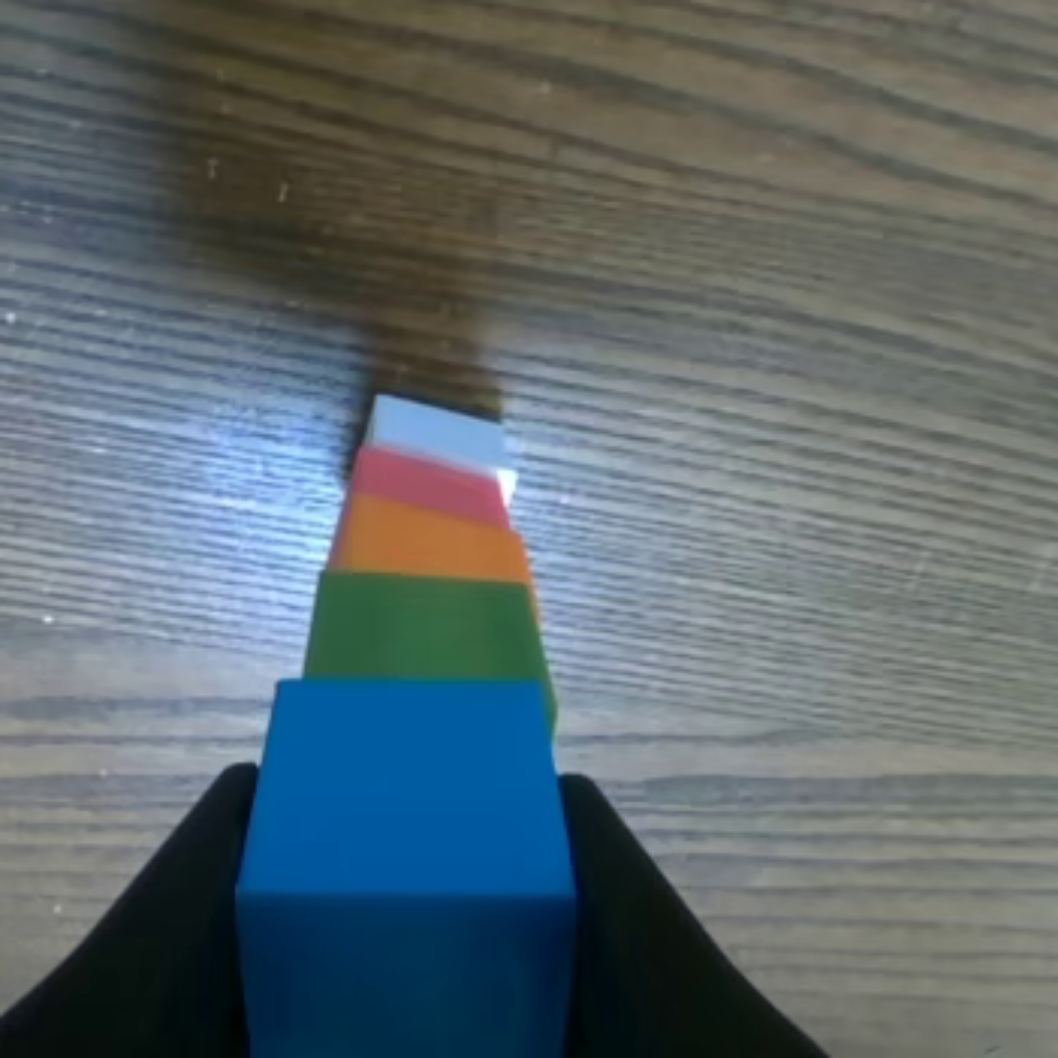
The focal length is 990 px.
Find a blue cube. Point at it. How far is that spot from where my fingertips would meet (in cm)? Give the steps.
Where the fingertips would meet: pixel (406, 818), depth ~ 9.8 cm
Blue cube: pixel (405, 893), depth ~ 7.8 cm
Forward = object depth - fingertip depth = 7.8 - 9.8 = -2.0 cm
Right of the fingertips ~ 0.0 cm
Down from the fingertips ~ 0.0 cm
Distance = sqrt(forward**2 + right**2 + down**2) = sqrt((-2.0)**2 + 0.0**2 + 0.0**2) = 2.0 cm
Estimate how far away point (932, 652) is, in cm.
21.7
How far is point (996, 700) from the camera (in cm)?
22.2
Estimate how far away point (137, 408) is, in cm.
19.3
